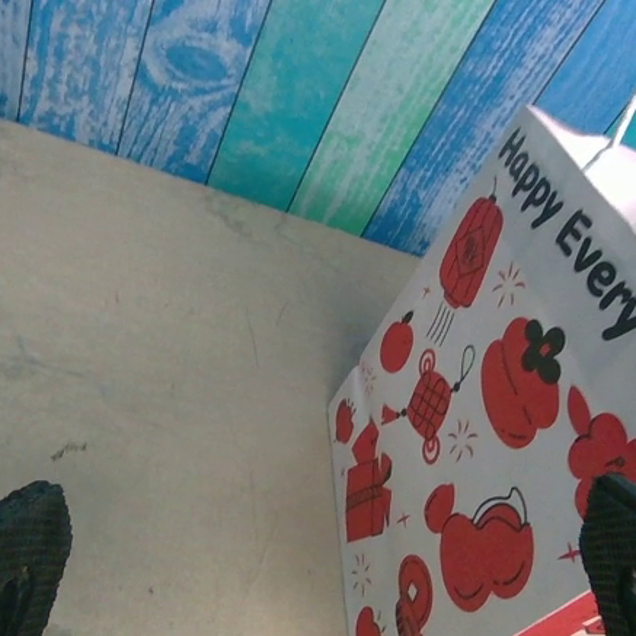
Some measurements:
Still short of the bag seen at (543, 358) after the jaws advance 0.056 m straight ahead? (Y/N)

Y

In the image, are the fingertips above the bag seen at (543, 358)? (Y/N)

N

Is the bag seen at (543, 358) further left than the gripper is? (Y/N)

N

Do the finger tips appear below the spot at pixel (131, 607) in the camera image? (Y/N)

N

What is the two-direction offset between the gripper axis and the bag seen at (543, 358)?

right 0.090 m, then down 0.050 m

